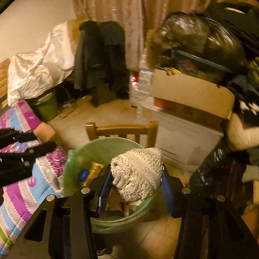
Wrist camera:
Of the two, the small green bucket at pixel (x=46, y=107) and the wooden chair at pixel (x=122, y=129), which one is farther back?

The small green bucket.

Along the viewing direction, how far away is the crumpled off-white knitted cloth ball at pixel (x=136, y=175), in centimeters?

About 10.3 centimeters.

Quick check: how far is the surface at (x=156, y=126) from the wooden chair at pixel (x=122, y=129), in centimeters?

About 11.5 centimeters.

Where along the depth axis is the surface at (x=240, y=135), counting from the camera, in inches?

About 15.3 inches.

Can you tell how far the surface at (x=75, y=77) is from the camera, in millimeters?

About 1073 millimeters.

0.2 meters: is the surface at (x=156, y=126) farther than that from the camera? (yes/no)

Yes.

